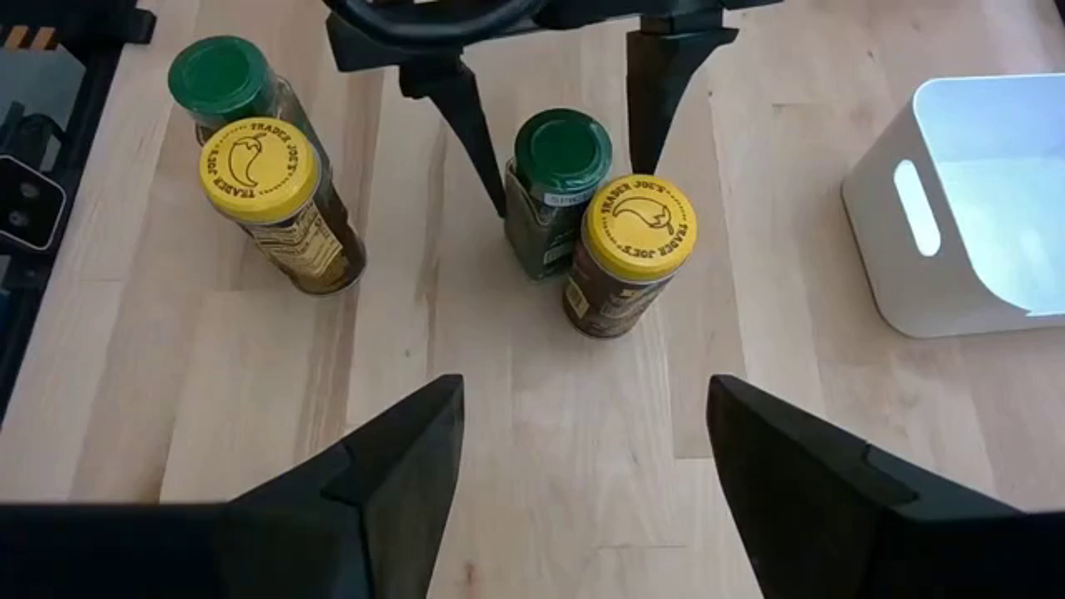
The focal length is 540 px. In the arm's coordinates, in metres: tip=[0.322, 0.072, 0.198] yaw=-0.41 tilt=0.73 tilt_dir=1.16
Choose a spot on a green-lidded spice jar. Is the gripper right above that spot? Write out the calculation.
Green-lidded spice jar: pixel (563, 152)
Where the gripper would land: (554, 469)
Offset right in the image ≈ 0.002 m
Offset up in the image ≈ 0.129 m
Image right, in the arm's axes = (cos(yaw), sin(yaw)) = (cos(-0.41), sin(-0.41)) = (0.917, -0.399)
Image up, in the arm's axes = (-sin(yaw), cos(yaw)) = (0.399, 0.917)
Move = offset right · image right + offset up · image up = 0.002 · (0.917, -0.399) + 0.129 · (0.399, 0.917) = (0.053, 0.117) m
Target = tip + move = (0.322, 0.072) + (0.053, 0.117) = (0.375, 0.189) m
Distance to move = √(0.053² + 0.117²) = 0.128 m
Lined up (within 0.02 m)? 0.128 ≥ 0.02, so no
